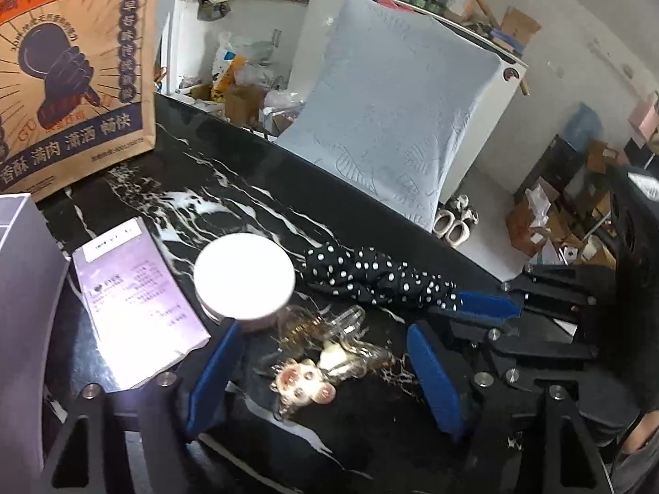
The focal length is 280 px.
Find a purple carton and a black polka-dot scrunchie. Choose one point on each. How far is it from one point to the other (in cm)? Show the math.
Purple carton: at (146, 325), depth ≈ 10.7 cm
Black polka-dot scrunchie: at (365, 276), depth ≈ 15.1 cm
Offset in the image plane ≈ 10.5 cm
Depth offset = 15.1 − 10.7 = 4.4 cm
Distance = √(offset in the image plane² + depth offset²) = √(10.5² + 4.4²) = 11.4 cm
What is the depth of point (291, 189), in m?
0.215
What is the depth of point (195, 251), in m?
0.157
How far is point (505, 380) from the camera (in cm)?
9.6
